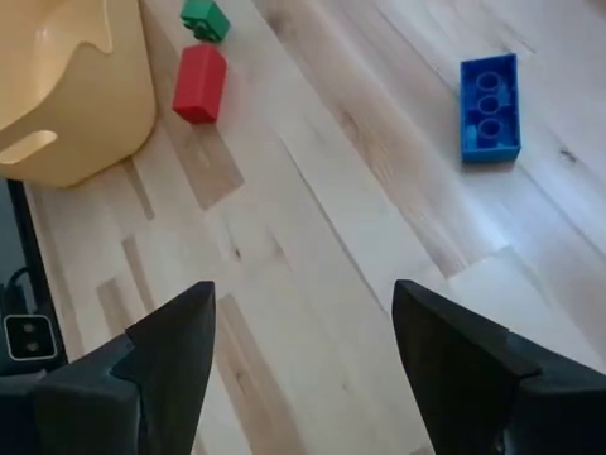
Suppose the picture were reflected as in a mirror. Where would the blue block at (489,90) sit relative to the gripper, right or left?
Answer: left
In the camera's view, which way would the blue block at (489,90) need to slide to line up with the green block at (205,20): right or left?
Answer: left
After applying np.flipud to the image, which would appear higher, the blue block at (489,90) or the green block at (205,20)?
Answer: the blue block
